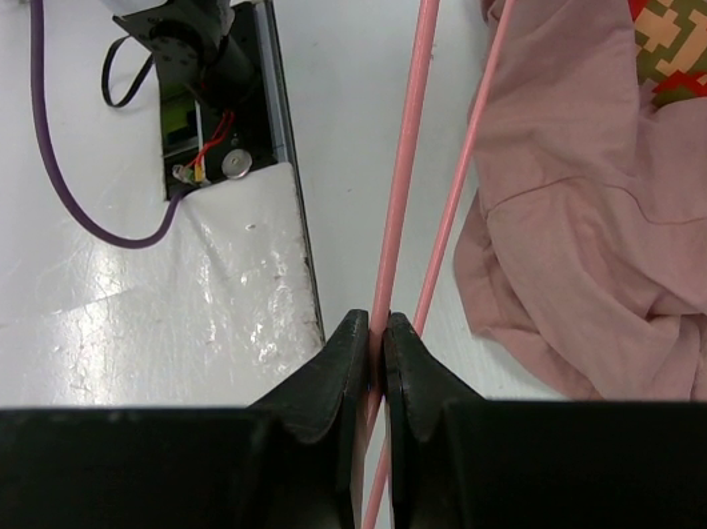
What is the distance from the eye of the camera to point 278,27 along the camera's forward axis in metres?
0.528

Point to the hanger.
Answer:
[407, 131]

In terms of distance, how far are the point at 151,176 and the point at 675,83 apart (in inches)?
17.82

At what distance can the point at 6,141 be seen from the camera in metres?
0.598

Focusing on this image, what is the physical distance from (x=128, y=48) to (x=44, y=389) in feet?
1.196

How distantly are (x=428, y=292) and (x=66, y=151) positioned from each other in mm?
426

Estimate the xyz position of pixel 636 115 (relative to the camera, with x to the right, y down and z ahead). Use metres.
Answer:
(0.167, -0.088, 0.298)

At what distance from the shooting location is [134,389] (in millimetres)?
456

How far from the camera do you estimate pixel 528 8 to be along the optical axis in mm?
326

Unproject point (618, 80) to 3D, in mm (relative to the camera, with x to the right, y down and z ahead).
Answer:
(160, -111, 306)

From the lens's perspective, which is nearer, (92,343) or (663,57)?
(663,57)

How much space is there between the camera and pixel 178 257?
48.1cm

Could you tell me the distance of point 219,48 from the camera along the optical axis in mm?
440

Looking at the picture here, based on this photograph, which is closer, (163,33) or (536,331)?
(536,331)

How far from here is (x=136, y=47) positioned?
575 mm

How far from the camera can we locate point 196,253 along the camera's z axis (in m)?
0.476

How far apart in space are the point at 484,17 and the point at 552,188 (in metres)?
0.210

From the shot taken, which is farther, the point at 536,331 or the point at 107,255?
the point at 107,255
